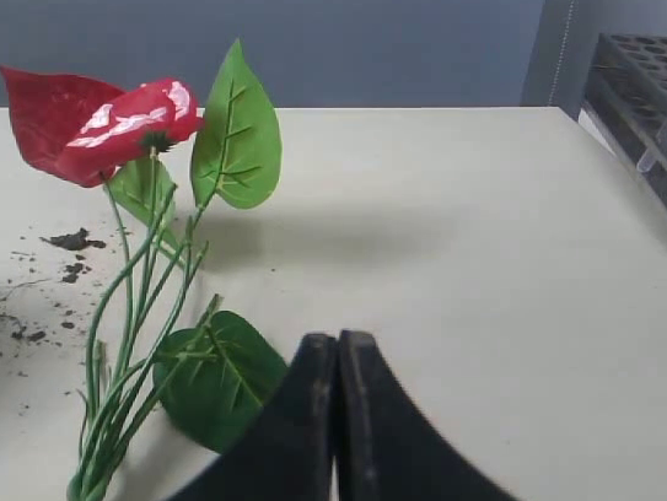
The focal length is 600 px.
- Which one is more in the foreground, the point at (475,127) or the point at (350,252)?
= point at (350,252)
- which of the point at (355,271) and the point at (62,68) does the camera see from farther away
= point at (62,68)
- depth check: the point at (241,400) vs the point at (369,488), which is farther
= point at (241,400)
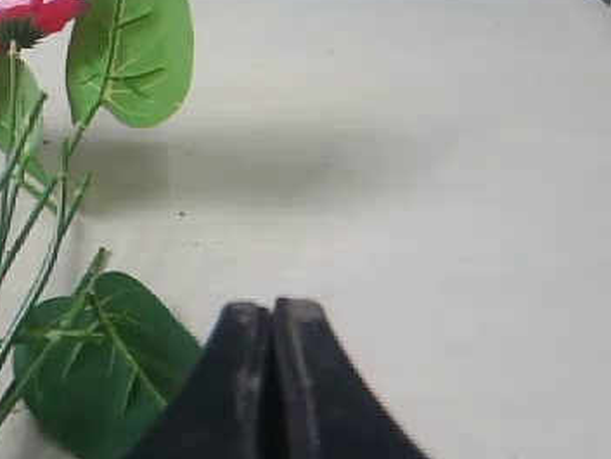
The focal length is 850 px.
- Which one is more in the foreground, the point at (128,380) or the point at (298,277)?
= point at (128,380)
